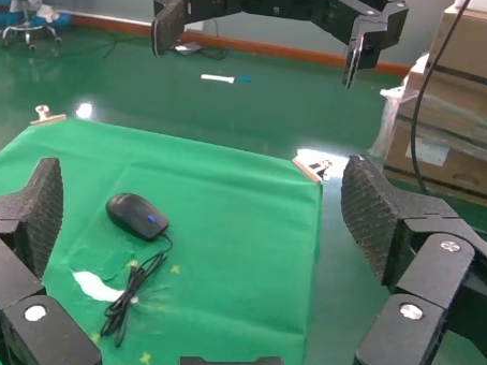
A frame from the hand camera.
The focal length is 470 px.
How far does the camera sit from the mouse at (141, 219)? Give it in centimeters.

It's 69.8 centimeters away.

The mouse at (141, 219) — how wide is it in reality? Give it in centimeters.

About 5.7 centimeters across.

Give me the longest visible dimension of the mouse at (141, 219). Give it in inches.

Best guess, 3.7 inches.

